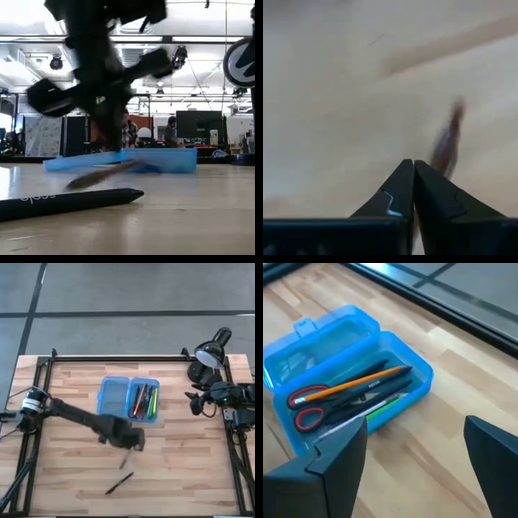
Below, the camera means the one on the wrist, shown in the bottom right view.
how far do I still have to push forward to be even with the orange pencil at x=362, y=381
245 mm
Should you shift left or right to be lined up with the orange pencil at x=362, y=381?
Left
